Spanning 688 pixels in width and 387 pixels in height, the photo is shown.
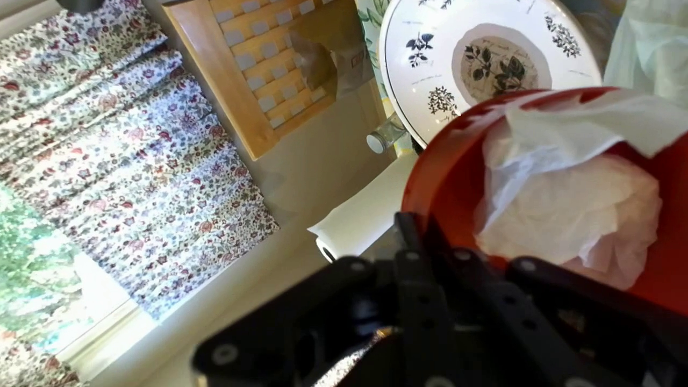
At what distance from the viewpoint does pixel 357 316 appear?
4.85 inches

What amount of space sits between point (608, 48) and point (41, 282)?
196.7 centimetres

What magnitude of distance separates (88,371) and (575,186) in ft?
7.483

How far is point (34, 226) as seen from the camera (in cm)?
148.9

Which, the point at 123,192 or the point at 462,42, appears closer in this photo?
the point at 462,42

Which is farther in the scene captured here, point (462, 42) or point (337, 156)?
point (337, 156)

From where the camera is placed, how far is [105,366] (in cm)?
188.5

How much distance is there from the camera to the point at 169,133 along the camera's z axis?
5.223ft

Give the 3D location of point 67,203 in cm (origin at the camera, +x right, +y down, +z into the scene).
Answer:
(-104.3, 3.7, 147.9)

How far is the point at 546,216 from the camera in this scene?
17.2cm

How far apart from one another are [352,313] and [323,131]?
6.326 ft

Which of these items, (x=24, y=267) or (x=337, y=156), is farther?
(x=337, y=156)

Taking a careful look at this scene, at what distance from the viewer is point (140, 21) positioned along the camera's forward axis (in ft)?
4.438

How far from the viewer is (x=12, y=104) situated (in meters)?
1.245

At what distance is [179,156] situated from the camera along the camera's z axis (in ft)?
5.426

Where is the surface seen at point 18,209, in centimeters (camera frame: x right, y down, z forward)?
(-119.4, 5.7, 143.9)

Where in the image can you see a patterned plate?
(418, 110)

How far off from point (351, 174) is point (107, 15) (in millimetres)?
1366
